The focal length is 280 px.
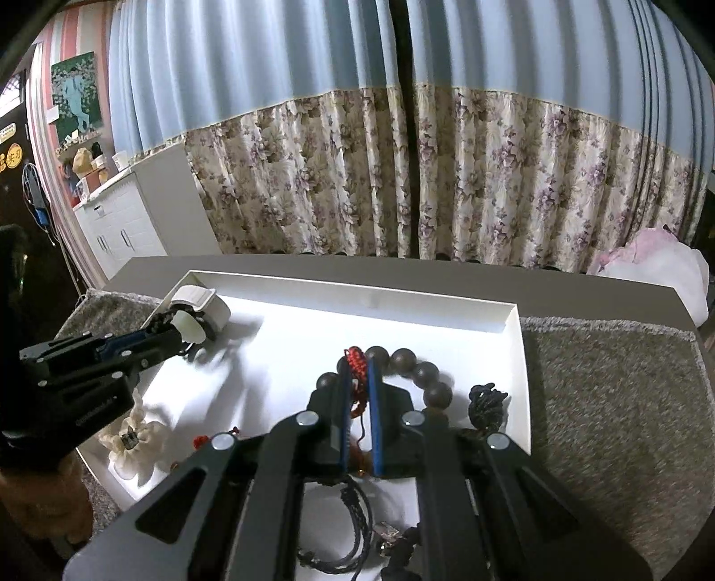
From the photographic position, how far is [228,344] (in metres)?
0.232

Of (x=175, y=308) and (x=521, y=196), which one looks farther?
(x=521, y=196)

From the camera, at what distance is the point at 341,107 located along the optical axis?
1.012 meters

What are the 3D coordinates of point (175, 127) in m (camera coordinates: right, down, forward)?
(-1.055, -0.961, 1.103)

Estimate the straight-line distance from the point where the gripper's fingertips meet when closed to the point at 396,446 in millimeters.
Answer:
59

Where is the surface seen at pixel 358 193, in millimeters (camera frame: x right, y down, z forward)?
(-4, -494, 1294)

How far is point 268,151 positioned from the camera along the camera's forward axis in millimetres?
1256

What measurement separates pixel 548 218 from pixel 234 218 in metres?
1.745

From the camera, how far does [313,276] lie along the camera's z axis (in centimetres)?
29.6

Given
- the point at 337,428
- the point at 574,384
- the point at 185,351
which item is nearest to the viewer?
the point at 337,428

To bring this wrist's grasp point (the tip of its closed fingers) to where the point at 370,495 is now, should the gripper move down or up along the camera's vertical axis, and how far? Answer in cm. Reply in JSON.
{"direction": "down", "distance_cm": 8.3}

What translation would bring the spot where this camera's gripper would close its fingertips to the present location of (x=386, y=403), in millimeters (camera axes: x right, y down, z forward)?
(8, 1, -40)

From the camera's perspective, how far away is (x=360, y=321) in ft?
0.777

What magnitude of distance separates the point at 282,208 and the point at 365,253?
1.784 ft

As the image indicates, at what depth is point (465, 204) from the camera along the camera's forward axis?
1.209m

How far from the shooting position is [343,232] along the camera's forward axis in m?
1.504

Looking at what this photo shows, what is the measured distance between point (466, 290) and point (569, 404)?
147mm

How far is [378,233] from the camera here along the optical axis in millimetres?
1396

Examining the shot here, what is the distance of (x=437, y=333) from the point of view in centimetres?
21.8

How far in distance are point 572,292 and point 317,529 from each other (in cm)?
31.8

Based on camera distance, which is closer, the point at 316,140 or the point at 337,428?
the point at 337,428

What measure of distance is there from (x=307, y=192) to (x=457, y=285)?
1.247 m

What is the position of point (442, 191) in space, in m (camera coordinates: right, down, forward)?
(0.396, -0.489, 1.200)

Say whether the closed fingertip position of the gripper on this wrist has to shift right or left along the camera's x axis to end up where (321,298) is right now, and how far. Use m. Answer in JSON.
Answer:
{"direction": "left", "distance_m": 0.034}

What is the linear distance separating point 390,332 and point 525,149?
1215 mm

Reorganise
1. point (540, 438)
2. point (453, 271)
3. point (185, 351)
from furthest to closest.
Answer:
point (453, 271) > point (185, 351) > point (540, 438)

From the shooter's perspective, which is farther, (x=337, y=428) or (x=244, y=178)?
(x=244, y=178)
